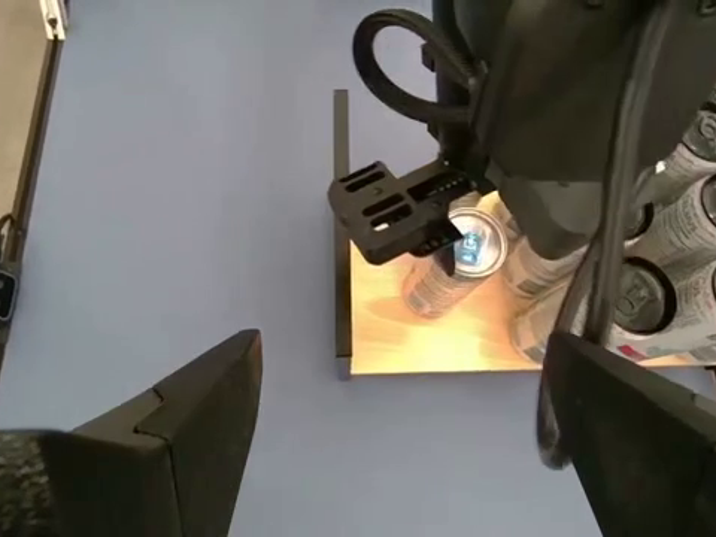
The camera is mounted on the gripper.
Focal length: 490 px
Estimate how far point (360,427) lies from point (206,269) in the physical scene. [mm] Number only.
221
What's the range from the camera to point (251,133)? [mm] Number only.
545
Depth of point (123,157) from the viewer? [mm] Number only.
522
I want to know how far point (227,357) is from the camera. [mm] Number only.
87
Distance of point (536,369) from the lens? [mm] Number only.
454
